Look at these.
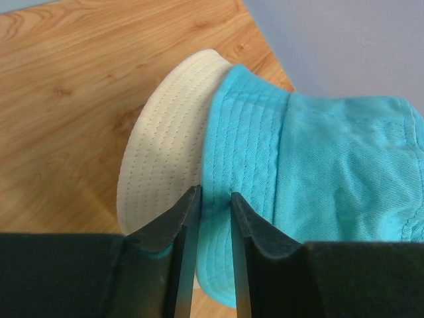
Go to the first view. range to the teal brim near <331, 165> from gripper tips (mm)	67
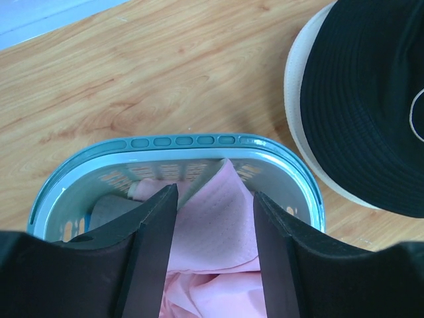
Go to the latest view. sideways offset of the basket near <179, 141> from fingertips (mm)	left: 25
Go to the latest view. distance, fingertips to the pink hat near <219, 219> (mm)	26
